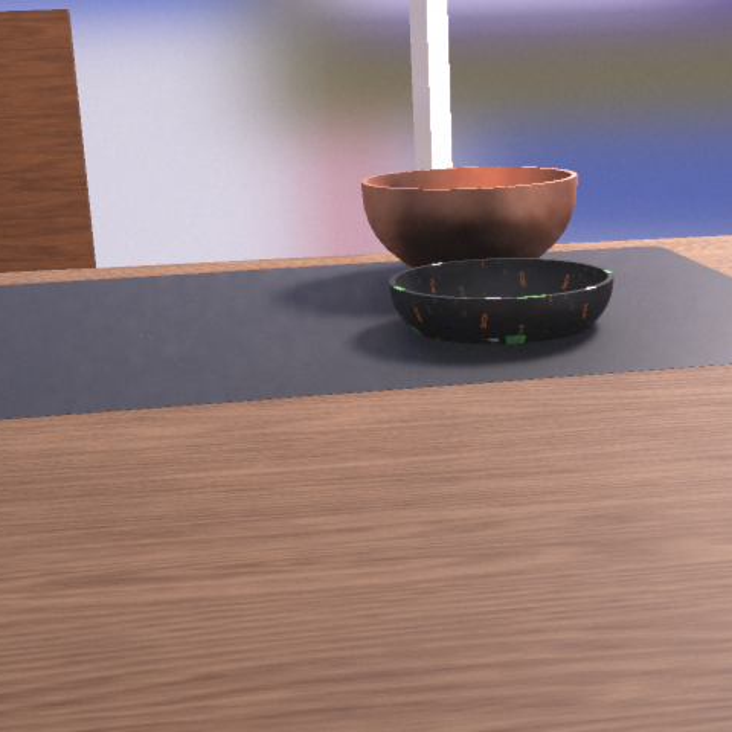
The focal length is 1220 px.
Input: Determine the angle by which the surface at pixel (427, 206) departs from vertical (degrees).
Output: 4
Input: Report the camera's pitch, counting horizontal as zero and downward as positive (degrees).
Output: 14
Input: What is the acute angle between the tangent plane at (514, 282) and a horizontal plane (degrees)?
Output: 66
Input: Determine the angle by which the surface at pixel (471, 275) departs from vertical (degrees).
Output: 13
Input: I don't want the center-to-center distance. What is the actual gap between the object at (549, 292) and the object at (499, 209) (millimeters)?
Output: 44
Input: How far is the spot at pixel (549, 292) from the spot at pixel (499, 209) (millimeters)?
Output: 82
